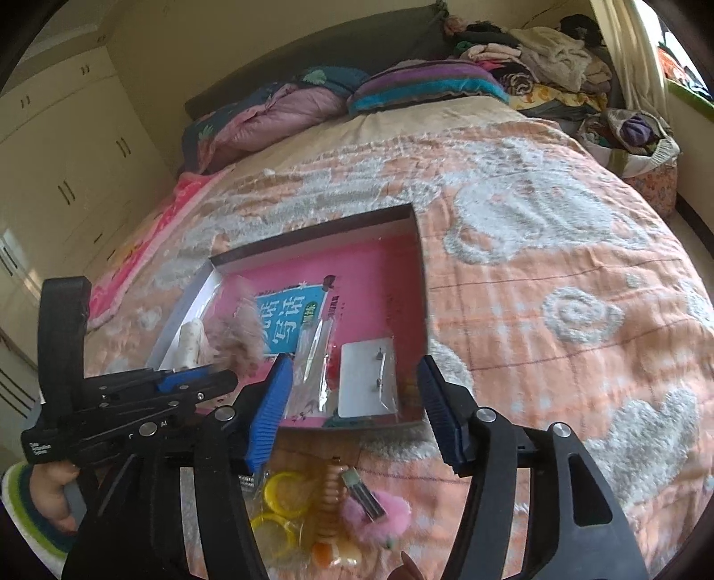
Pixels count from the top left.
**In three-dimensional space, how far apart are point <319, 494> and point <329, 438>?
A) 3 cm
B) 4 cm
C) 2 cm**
B)

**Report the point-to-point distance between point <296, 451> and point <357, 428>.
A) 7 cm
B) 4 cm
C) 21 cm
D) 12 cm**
A)

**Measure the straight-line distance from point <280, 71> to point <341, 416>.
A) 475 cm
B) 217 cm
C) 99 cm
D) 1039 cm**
B)

